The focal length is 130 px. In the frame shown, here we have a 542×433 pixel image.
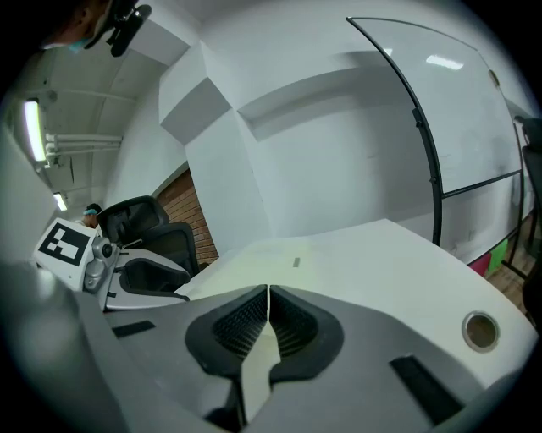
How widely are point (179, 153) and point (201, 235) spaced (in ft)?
2.24

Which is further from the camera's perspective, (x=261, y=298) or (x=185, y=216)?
(x=185, y=216)

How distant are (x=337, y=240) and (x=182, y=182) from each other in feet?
3.95

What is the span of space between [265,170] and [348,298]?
675mm

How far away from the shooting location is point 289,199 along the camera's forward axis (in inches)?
27.99

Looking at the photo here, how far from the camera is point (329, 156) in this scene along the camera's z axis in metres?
0.58

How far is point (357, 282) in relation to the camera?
21.5 centimetres

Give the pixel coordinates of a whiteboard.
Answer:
[458, 119]

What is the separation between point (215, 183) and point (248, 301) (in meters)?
0.68

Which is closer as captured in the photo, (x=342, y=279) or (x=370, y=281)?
(x=370, y=281)

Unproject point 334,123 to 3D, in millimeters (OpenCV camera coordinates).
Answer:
(333, -502, 528)

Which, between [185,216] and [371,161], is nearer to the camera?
[371,161]

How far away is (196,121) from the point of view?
20.99 inches

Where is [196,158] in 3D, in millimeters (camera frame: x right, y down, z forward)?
(-439, -358, 644)

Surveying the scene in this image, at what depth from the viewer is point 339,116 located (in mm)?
510

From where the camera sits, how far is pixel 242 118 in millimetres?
574

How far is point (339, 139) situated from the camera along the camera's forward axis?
54.7 cm

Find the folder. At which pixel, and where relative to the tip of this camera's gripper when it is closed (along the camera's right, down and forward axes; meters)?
[272, 252], offset (0.011, 0.041, 0.250)

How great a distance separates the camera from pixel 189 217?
40.33 inches
